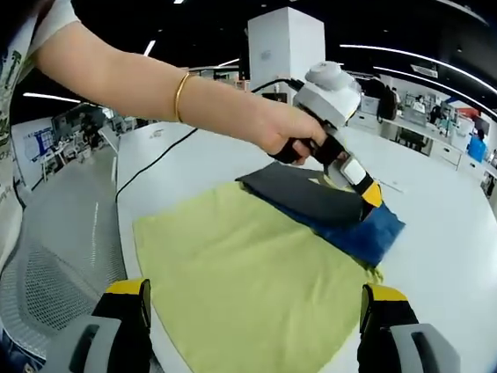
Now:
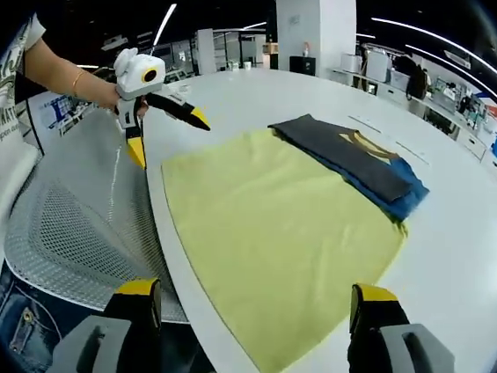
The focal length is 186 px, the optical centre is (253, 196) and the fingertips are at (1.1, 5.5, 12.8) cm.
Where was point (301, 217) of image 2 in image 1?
[270, 278]
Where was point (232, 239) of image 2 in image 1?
[203, 305]
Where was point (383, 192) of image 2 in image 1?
[354, 239]
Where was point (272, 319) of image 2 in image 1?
out of view
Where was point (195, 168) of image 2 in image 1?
[165, 229]
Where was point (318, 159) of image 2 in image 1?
[287, 212]
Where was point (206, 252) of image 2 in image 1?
[178, 318]
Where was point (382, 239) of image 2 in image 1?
[354, 289]
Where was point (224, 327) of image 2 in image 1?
out of view
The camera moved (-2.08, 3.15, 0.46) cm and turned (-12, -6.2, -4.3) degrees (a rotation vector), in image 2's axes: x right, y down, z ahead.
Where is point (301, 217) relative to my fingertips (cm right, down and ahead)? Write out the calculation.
In image 1: (270, 278)
Lens distortion: too large to triangulate
Depth ≈ 22.2 cm
Right of the camera ≈ 5.9 cm
Down from the camera ≈ 2.5 cm
From the fingertips = (right, down, depth) - fingertips = (5.9, 2.5, 22.2) - (1.1, 5.5, 12.8) = (4.8, -3.0, 9.4) cm
Is that point where the fingertips would close? no
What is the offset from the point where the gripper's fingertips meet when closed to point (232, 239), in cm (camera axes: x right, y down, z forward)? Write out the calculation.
In image 1: (203, 305)
Lens distortion: too large to triangulate
Depth ≈ 20.4 cm
Right of the camera = (x - centre x) · depth / focal length = (232 - 253) · 20.4 / 186 = -2.3 cm
Down from the camera = (y - centre y) · depth / focal length = (239 - 196) · 20.4 / 186 = 4.7 cm
From the fingertips = (right, down, depth) - fingertips = (-2.3, 4.7, 20.4) - (1.1, 5.5, 12.8) = (-3.4, -0.8, 7.6) cm
Is that point where the fingertips would close? no
